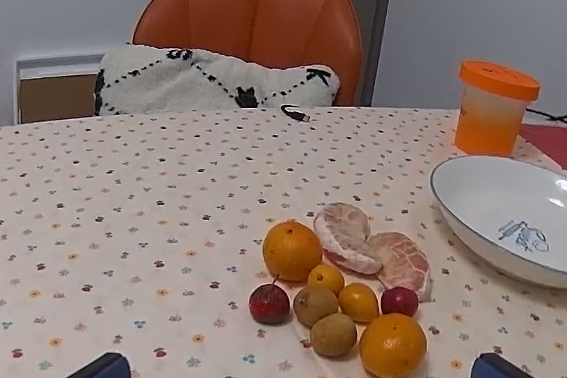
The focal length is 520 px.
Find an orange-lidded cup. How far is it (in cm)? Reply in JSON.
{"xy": [496, 97], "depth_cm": 57.4}
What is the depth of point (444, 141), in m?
0.646
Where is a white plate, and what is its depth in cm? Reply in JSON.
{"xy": [535, 223], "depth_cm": 47.9}
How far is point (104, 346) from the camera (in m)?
0.294
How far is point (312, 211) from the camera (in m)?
0.459
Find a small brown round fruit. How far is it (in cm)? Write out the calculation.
Position in the image: (334, 333)
Opposite edges: (312, 344), (356, 327)
Size in the image = √((356 - 312)² + (344 - 327)²) = 47 px
True size ≈ 2.8 cm
Depth = focal length · true size / size in the image = 520 · 2.8 / 47 = 31.0 cm
